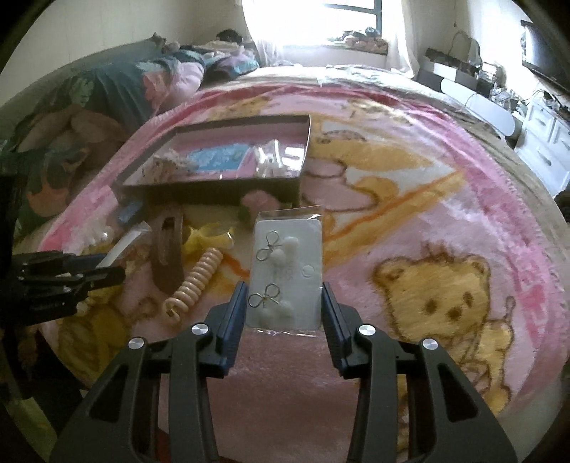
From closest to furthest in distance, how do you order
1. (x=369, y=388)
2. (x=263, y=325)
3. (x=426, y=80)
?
(x=369, y=388) → (x=263, y=325) → (x=426, y=80)

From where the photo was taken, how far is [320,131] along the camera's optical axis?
0.396m

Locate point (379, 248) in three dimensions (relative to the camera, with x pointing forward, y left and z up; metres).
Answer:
(0.198, -0.094, -0.014)

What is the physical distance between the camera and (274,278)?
0.115 metres

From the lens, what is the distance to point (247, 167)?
30.8 centimetres

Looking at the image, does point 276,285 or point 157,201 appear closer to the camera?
point 276,285

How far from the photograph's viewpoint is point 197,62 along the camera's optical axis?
2.842 ft

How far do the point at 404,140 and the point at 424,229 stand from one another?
0.259 metres

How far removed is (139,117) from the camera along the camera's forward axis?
1.529ft

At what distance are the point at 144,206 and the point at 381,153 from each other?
372 mm

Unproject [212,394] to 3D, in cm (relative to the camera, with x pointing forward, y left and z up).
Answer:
(12.2, 5.1, -11.7)

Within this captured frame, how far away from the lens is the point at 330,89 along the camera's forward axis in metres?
0.605

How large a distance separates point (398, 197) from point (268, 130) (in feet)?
0.895

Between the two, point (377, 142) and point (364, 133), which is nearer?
point (377, 142)

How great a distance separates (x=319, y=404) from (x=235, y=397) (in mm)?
59

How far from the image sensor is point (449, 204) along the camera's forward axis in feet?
0.776

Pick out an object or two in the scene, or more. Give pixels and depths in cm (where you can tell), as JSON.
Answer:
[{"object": "pink teddy-bear blanket", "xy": [445, 221], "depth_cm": 21.7}, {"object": "clear earring packet", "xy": [290, 249]}]

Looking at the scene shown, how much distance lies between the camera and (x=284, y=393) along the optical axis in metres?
0.122
